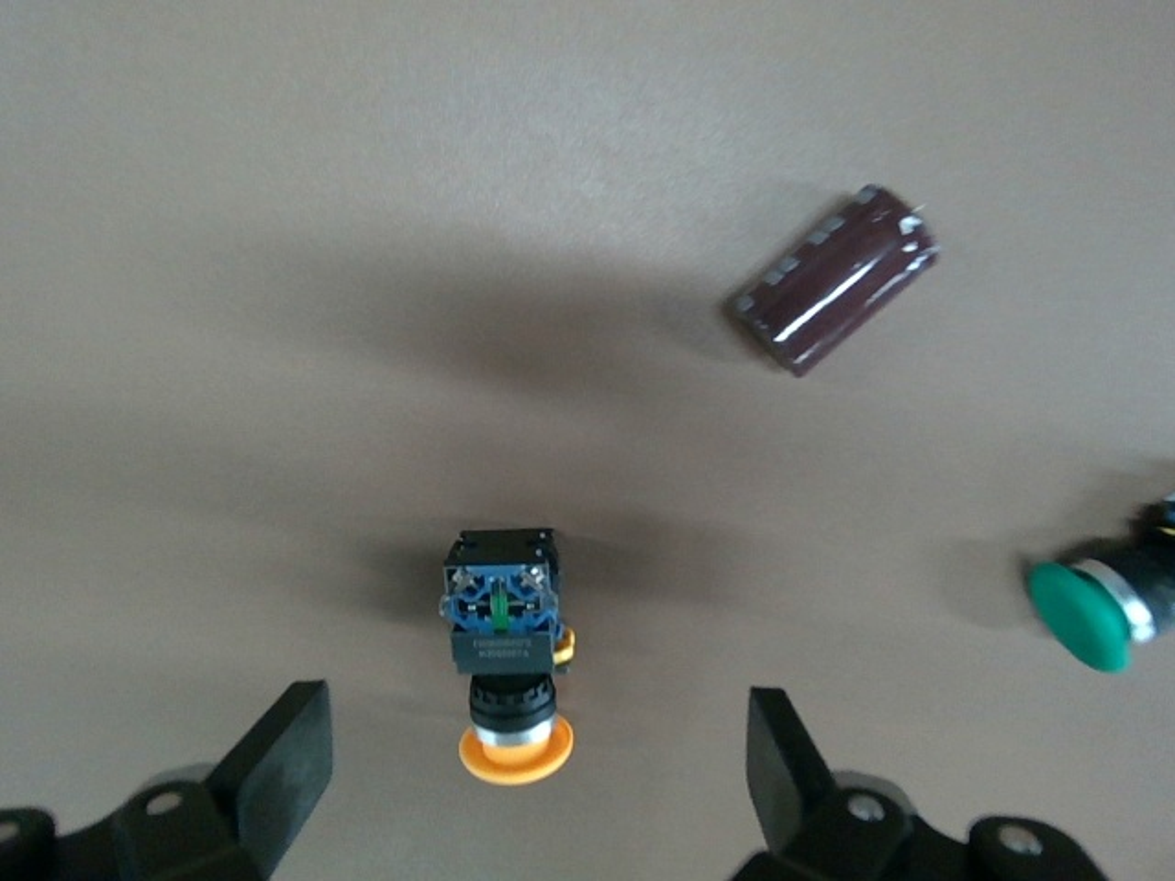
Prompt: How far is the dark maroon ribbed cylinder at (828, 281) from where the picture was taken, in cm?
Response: 19.6 centimetres

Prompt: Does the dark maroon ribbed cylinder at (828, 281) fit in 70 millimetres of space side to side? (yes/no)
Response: yes

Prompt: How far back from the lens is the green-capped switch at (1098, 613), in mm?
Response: 223 millimetres

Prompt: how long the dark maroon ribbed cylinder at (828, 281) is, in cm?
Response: 5.4 centimetres

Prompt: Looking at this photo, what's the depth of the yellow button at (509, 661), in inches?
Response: 8.8 inches

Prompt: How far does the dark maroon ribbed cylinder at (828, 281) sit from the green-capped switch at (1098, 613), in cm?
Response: 14.0 centimetres

